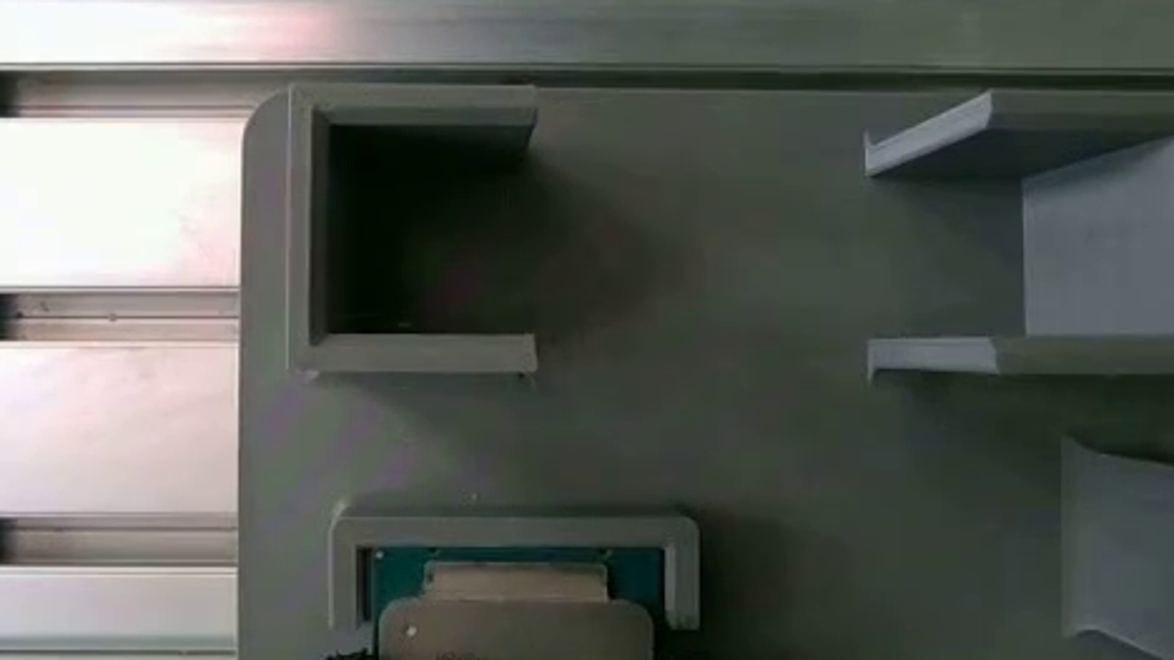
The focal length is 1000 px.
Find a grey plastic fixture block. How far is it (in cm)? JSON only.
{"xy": [1120, 176], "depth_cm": 14.7}
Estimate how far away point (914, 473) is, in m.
0.17
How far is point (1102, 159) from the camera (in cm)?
15.0
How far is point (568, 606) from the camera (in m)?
0.15
